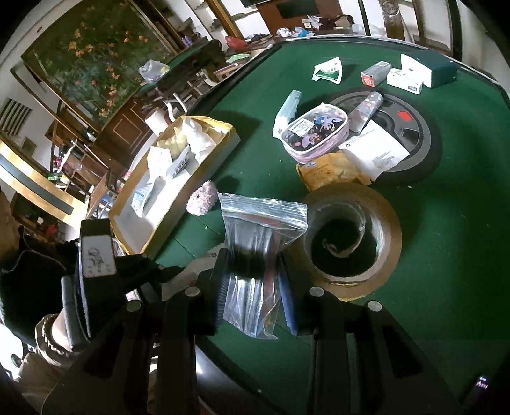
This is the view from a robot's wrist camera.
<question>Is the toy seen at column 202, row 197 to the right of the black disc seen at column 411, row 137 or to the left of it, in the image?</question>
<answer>left</answer>
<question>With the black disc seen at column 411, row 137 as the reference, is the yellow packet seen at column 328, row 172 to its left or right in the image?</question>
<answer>left</answer>
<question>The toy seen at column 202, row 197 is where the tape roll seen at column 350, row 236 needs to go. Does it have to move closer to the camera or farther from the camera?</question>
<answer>farther</answer>
